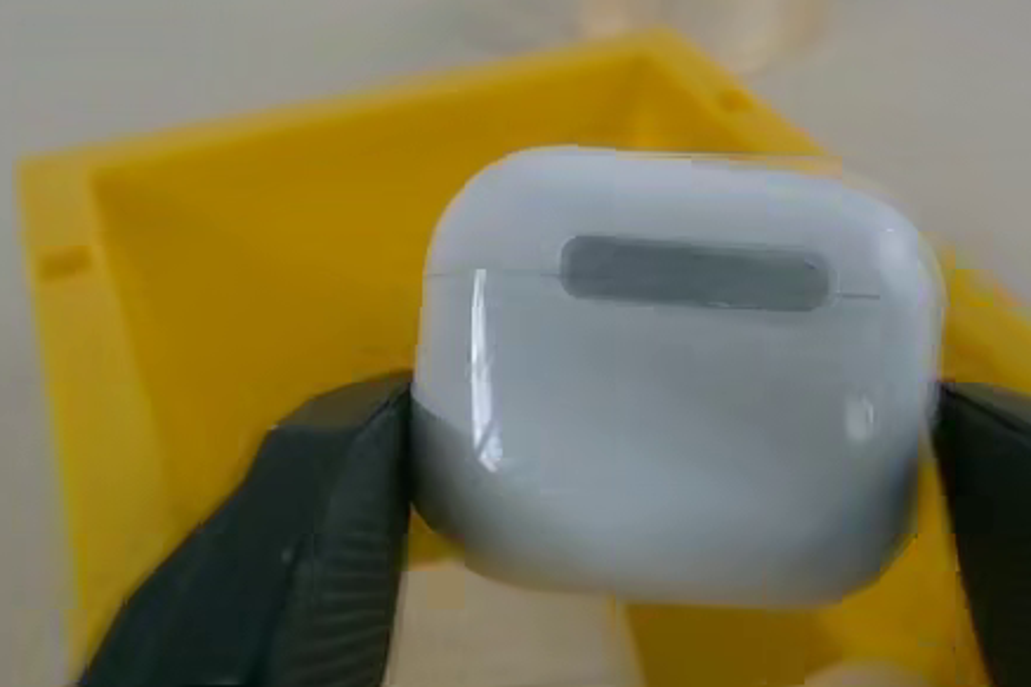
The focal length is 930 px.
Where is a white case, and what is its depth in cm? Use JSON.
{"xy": [678, 367], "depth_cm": 8.9}
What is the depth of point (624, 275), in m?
0.090
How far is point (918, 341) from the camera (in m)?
0.090
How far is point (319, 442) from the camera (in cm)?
7.7
